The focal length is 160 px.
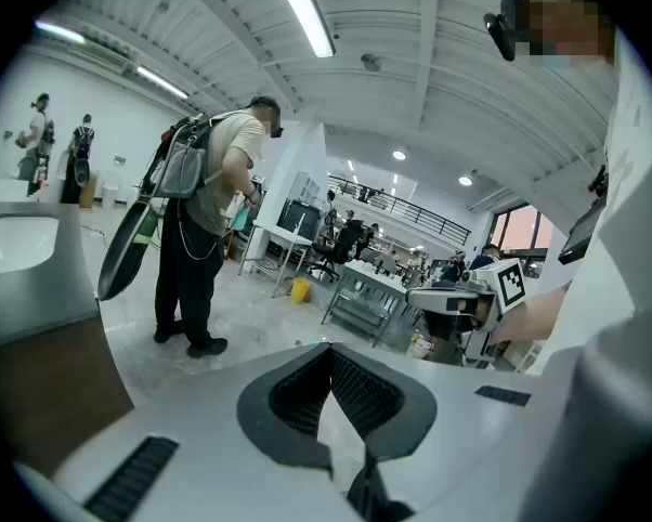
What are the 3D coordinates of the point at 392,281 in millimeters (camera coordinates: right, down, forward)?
(799, 239, 1876)

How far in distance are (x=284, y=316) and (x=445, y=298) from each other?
66.63 inches

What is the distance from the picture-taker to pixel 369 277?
1.68 meters

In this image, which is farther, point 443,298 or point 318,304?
point 318,304

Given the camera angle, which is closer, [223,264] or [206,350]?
[206,350]

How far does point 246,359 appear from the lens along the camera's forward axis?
0.97m

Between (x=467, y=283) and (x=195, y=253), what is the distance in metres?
0.96

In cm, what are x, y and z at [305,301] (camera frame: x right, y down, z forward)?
(-28.1, 56.9, 224.2)

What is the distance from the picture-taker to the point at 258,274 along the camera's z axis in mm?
2416

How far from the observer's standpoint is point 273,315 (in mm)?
1609

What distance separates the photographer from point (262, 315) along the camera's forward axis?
1.53 meters

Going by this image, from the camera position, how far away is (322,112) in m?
2.05

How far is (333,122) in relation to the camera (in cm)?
214.7

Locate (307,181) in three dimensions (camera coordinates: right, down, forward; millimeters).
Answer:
(-485, -2042, 3955)

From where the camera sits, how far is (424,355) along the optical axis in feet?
4.97

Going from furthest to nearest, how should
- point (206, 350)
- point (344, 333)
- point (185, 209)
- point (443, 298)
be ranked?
point (344, 333) → point (206, 350) → point (185, 209) → point (443, 298)

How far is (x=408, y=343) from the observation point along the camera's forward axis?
6.365ft

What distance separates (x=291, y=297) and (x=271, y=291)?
28.5 cm

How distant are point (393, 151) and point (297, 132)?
187.75 inches

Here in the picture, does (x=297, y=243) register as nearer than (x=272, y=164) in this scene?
Yes

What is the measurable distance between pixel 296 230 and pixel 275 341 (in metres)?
1.50

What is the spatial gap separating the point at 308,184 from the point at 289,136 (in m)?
1.71

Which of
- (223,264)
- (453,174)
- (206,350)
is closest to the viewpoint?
(206,350)
